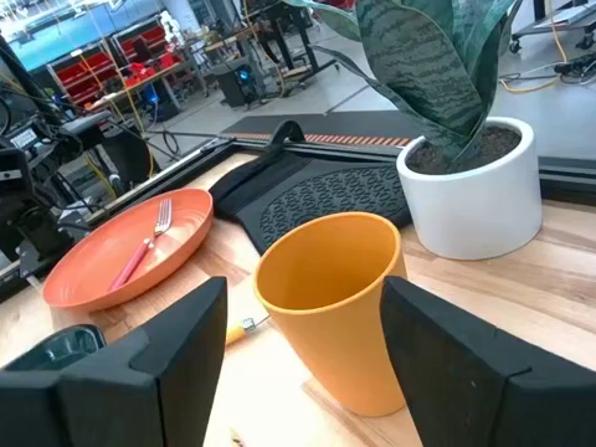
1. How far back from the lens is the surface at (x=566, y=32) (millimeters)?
2664 mm.
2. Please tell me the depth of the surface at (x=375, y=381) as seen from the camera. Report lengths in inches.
8 in.
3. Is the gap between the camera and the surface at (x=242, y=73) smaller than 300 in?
Yes.
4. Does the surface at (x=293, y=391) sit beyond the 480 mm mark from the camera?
No.
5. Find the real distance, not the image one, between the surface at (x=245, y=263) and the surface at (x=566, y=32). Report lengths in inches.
122 in.
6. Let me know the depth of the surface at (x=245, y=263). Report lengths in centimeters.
43 cm.
